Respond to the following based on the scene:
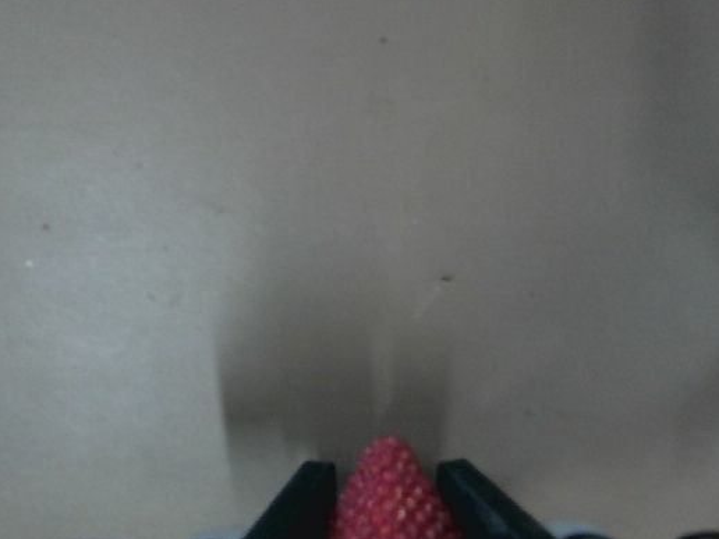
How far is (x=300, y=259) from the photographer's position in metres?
0.14

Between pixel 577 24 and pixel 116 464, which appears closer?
pixel 577 24

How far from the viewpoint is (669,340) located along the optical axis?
148 mm

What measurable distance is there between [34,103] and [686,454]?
0.543 feet

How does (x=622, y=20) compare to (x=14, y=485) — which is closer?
(x=622, y=20)

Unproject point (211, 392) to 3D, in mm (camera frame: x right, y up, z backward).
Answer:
(-34, -28, -148)

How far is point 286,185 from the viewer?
0.14 meters

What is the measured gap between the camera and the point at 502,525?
120 millimetres

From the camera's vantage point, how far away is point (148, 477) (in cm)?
15.3

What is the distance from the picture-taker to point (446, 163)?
5.37 inches

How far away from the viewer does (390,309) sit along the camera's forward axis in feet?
0.47

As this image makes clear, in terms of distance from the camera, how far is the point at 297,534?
120 millimetres

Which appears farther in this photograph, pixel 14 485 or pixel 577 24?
pixel 14 485

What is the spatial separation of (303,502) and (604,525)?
3.06 inches

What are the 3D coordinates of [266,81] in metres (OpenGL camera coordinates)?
(-0.019, 0.038, -0.131)

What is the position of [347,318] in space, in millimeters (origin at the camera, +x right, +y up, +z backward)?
(-3, -11, -144)

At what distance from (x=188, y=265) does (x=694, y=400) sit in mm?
119

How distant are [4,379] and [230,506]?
60mm

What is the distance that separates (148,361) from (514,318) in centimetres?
8.3

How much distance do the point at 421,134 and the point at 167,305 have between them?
66 millimetres

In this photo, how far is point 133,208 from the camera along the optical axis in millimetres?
136
